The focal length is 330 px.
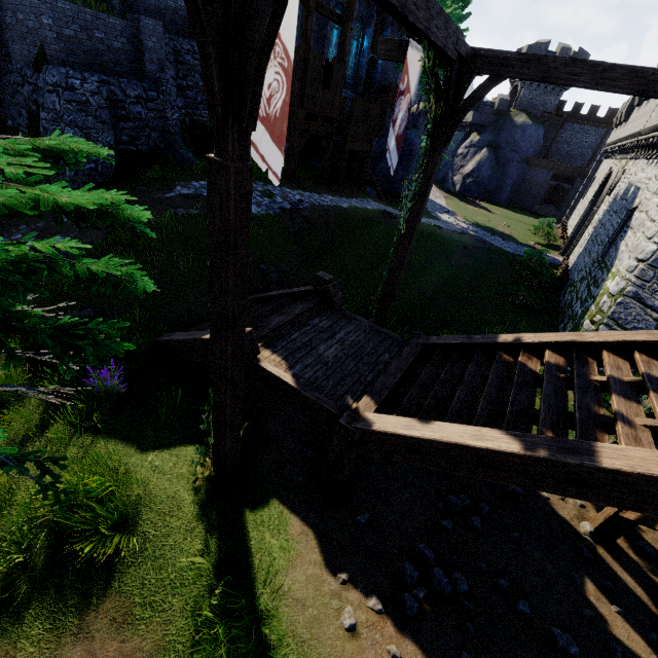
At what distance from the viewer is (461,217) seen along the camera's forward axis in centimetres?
3250

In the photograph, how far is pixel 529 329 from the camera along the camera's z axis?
14.7 metres

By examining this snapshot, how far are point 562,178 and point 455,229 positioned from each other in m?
28.6

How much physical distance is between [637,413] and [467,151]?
50233 mm

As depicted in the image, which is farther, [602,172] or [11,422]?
[602,172]

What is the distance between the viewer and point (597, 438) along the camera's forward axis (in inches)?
152

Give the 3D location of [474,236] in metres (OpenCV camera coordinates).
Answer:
(11.78, -7.45, 26.64)

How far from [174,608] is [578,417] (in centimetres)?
542

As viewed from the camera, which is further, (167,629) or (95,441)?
(95,441)

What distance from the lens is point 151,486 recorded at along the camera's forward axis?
486cm

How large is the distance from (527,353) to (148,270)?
9.29 metres

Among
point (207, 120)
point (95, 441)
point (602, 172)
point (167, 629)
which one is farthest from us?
point (602, 172)

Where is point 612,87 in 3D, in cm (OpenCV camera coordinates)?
(456, -388, 529)

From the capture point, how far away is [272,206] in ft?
43.6

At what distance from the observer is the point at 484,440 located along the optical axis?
3977 millimetres

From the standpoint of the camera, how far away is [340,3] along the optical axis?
23000 mm

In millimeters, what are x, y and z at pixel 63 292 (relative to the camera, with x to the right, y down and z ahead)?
(-6513, -894, 8062)

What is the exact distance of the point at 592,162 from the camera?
144 feet

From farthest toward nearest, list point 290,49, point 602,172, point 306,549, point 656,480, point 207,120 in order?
point 602,172
point 207,120
point 306,549
point 290,49
point 656,480

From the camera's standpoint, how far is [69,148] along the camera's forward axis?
349 cm

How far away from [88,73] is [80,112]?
1704 mm

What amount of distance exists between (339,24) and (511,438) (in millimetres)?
18551

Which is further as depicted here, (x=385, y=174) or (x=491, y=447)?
(x=385, y=174)
